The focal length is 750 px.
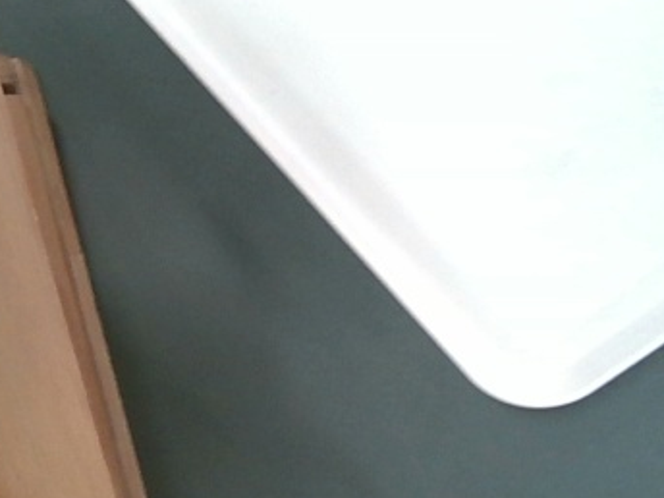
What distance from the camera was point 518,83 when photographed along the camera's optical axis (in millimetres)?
320

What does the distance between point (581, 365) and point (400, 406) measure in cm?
8.2

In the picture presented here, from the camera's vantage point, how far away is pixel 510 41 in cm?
31.8

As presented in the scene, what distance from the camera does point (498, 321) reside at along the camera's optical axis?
0.338 metres

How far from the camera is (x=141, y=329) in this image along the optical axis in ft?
1.265

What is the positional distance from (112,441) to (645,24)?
0.309 metres

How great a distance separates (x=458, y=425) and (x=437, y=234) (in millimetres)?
90

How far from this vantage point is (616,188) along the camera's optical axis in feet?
1.044

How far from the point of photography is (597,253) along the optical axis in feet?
1.062

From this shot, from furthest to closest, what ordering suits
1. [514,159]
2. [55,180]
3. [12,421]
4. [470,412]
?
[55,180] → [470,412] → [514,159] → [12,421]

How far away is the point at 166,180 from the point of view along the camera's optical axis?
367mm

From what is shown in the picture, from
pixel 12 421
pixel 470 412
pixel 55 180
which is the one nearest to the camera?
pixel 12 421

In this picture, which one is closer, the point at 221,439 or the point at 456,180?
the point at 456,180

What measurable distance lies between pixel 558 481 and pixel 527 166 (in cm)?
14.2

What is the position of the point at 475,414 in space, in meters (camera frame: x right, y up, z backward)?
(0.065, -0.076, -0.349)

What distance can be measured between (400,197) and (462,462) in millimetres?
128

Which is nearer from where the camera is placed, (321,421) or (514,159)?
(514,159)

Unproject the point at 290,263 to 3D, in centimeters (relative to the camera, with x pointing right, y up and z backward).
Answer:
(-2.1, -0.7, -35.8)

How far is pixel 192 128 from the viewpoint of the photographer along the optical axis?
359 millimetres

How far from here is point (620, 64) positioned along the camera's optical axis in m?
0.311

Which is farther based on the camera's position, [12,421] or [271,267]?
[271,267]

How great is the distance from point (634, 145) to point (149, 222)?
0.723 feet

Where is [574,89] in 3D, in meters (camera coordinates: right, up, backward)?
(0.095, 0.063, -0.316)
